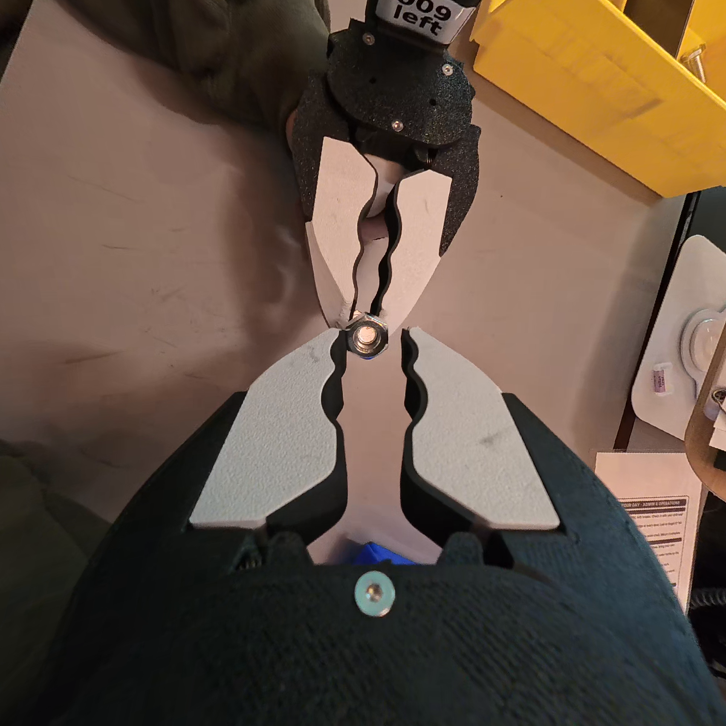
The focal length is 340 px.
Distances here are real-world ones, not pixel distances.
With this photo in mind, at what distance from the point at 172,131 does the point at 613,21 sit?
304 mm

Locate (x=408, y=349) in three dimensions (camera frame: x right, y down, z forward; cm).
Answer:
(1.6, -0.5, 11.6)

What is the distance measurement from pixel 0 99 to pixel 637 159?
504 mm

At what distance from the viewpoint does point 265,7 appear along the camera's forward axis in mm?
189

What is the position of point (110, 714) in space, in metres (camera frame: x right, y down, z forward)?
(-0.029, 0.040, 0.042)

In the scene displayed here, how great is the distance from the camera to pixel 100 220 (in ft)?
0.764

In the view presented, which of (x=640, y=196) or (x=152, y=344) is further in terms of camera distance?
(x=640, y=196)

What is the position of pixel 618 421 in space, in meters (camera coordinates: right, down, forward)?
(0.284, 0.064, 0.372)

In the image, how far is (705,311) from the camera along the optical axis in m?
0.385

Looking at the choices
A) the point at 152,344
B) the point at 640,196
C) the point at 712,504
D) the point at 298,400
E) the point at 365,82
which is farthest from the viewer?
the point at 712,504

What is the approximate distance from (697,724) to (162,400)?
0.915 ft

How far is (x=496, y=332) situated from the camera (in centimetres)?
32.3

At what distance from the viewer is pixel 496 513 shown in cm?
6.5

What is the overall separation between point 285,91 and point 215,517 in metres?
0.243

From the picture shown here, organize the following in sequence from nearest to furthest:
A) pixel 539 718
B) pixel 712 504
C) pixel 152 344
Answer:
pixel 539 718
pixel 152 344
pixel 712 504

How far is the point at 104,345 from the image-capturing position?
0.239m

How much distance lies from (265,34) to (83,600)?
266 mm

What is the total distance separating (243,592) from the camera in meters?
0.052

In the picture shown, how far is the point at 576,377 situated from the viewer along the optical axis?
13.89 inches

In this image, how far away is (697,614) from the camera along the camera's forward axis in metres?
1.396

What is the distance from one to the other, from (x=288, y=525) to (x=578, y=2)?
33.6cm

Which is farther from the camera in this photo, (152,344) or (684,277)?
(684,277)

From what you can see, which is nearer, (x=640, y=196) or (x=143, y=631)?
(x=143, y=631)
